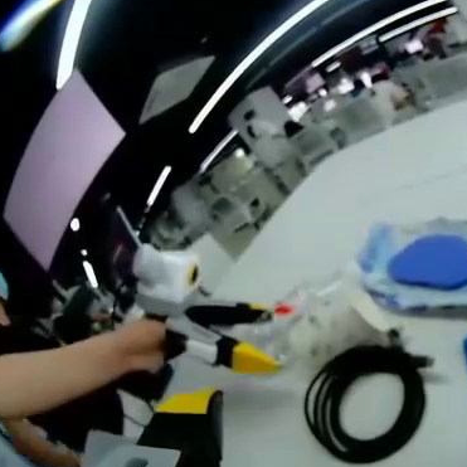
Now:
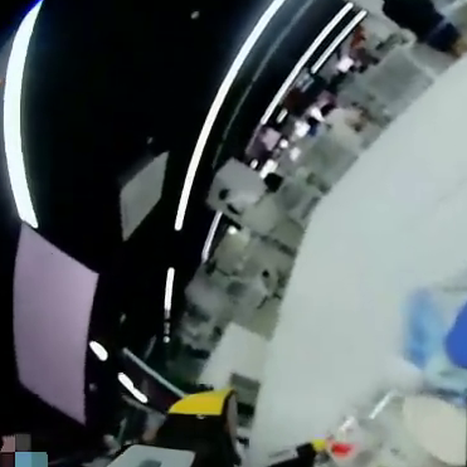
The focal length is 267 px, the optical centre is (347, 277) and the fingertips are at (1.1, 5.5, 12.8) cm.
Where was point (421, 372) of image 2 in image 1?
[364, 276]
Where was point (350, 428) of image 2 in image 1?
[298, 294]
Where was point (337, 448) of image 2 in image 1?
[281, 309]
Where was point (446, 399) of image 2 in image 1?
[373, 297]
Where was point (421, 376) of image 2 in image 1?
[363, 278]
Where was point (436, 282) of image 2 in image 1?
[398, 224]
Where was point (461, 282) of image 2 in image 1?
[417, 228]
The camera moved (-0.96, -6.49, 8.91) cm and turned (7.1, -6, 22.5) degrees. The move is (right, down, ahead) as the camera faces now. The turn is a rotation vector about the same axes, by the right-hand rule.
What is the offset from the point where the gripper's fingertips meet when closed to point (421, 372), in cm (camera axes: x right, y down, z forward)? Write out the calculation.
Same point in image 1: (364, 276)
Lens distortion: too large to triangulate
Estimated depth ≈ 24.6 cm
Right of the camera ≈ 7.3 cm
Down from the camera ≈ 9.4 cm
From the fingertips = (right, down, depth) − fingertips = (7.3, 9.4, 24.6) − (1.1, 5.5, 12.8) = (6.2, 3.9, 11.8) cm
Between the fingers? no
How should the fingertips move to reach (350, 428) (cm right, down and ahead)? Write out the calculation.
Same point in image 1: (298, 294)
Lens distortion: too large to triangulate
Estimated depth ≈ 21.3 cm
Right of the camera ≈ 0.3 cm
Down from the camera ≈ 13.6 cm
From the fingertips = (right, down, depth) − fingertips = (0.3, 13.6, 21.3) − (1.1, 5.5, 12.8) = (-0.8, 8.1, 8.5) cm
Between the fingers? no
